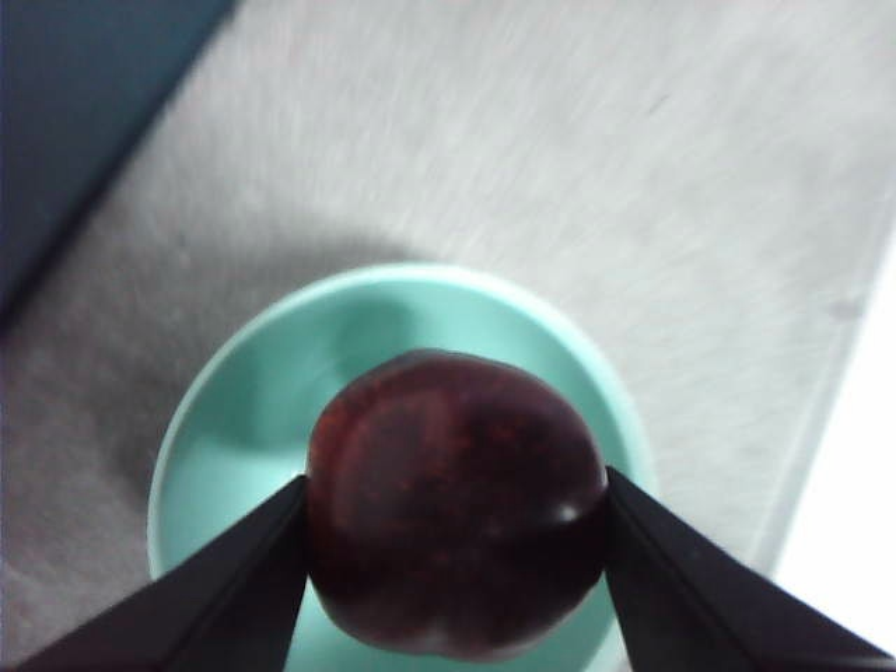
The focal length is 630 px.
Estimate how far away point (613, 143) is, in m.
0.244
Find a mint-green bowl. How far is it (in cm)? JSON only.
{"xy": [234, 444], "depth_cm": 17.2}
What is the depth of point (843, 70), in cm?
26.8
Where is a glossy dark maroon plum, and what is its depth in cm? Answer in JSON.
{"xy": [458, 476], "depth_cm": 10.3}
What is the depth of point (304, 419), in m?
0.201
